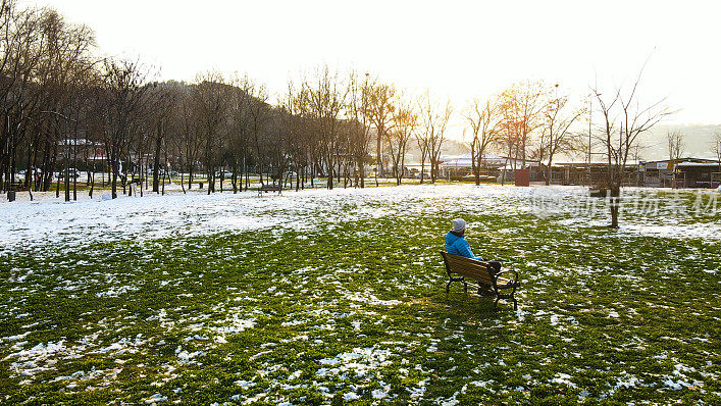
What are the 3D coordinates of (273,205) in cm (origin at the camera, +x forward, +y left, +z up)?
(2601, 489, -14)

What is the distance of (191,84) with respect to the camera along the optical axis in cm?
4646

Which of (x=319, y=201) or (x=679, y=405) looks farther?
(x=319, y=201)

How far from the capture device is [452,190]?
40.2m

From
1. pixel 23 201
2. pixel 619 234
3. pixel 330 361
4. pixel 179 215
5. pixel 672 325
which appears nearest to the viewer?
pixel 330 361

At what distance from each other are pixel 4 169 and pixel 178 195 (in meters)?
17.0

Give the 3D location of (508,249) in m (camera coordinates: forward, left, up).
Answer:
(14.15, -4.47, -1.40)

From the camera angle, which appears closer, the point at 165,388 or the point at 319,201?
the point at 165,388

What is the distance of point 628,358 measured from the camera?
619cm

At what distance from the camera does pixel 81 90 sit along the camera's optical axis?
33.3 m

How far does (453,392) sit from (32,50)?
36.3m

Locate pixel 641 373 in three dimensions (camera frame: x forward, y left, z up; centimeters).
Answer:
(572, -342, -208)

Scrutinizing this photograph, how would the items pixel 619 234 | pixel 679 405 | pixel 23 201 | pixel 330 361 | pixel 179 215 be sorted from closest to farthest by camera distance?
pixel 679 405 < pixel 330 361 < pixel 619 234 < pixel 179 215 < pixel 23 201

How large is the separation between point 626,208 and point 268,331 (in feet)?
76.4

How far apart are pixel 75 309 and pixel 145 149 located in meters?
52.0

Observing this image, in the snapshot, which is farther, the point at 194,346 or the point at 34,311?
the point at 34,311

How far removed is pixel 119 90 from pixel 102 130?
3.93 meters

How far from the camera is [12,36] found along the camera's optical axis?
27076mm

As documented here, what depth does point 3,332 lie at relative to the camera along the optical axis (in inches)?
285

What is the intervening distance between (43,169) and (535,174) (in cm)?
5453

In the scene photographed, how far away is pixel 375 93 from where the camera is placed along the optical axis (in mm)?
52802

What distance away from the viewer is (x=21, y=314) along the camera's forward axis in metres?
8.05

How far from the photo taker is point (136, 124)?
36057 mm
